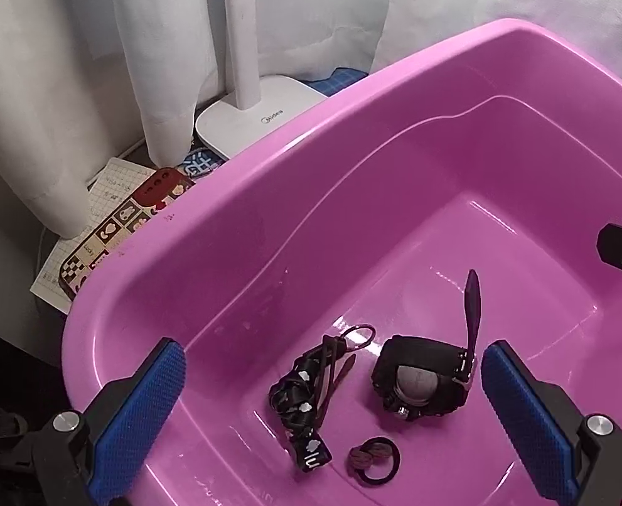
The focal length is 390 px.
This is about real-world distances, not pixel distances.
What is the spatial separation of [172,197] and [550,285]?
0.373 meters

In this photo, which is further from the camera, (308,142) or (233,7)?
(233,7)

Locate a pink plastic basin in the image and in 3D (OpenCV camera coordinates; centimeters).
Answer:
(183, 225), at (-4.3, -0.9, 12.6)

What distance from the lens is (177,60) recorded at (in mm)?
282

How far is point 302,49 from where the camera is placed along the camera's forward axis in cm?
38.6

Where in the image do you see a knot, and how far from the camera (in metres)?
(375, 457), 0.246 metres

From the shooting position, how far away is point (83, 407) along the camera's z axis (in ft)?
0.309

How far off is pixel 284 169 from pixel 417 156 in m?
0.122

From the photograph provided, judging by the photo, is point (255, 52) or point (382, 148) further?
point (255, 52)

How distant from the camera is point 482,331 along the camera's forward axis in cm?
29.5

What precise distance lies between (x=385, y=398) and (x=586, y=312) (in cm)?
22.4

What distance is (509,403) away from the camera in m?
0.089

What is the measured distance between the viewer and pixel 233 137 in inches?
15.11

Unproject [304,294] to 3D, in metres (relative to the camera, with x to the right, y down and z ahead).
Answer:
(-0.004, 0.026, 0.239)

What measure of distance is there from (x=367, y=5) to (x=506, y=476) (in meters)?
0.493

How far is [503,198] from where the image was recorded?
0.336m

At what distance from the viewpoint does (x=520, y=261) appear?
0.326 metres

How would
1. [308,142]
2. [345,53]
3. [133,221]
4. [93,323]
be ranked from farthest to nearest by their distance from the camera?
1. [345,53]
2. [133,221]
3. [308,142]
4. [93,323]

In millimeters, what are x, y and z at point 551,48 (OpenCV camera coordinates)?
(178, -152, 215)
